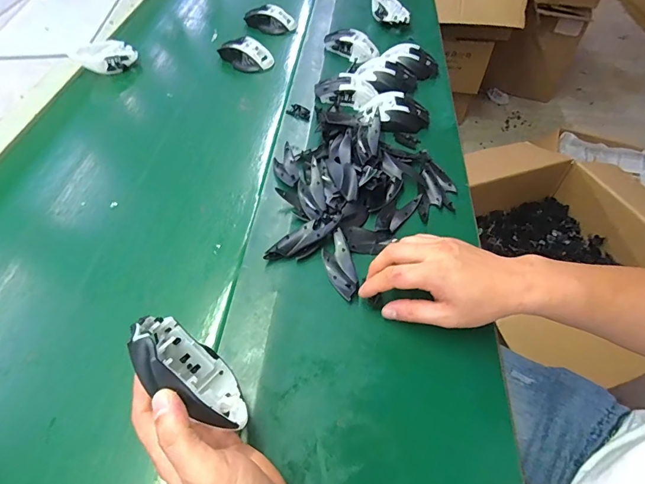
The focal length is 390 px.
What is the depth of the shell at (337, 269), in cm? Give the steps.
Edges: (333, 234), (353, 296)
Physical span ≈ 8.0 cm
Span in pixels = sqrt((353 - 333)^2 + (296 - 234)^2) = 65 px
Depth = focal length * physical span / span in pixels = 390 * 8.0 / 65 = 48.0 cm
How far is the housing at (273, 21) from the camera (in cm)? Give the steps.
Edges: (249, 10), (295, 30)
Physical span ≈ 11.0 cm
Span in pixels = sqrt((295 - 249)^2 + (30 - 10)^2) = 50 px
Depth = focal length * physical span / span in pixels = 390 * 11.0 / 50 = 85.8 cm
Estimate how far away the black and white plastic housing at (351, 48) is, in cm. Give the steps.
Edges: (330, 32), (377, 56)
Physical span ≈ 10.8 cm
Span in pixels = sqrt((377 - 330)^2 + (56 - 32)^2) = 53 px
Depth = focal length * physical span / span in pixels = 390 * 10.8 / 53 = 79.5 cm
